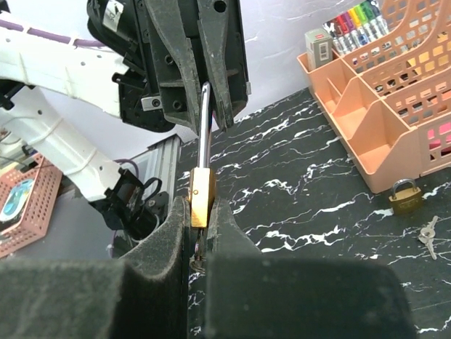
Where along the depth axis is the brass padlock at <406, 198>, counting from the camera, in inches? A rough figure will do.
15 in or so.

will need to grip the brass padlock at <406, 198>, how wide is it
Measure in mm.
Just about 38 mm.

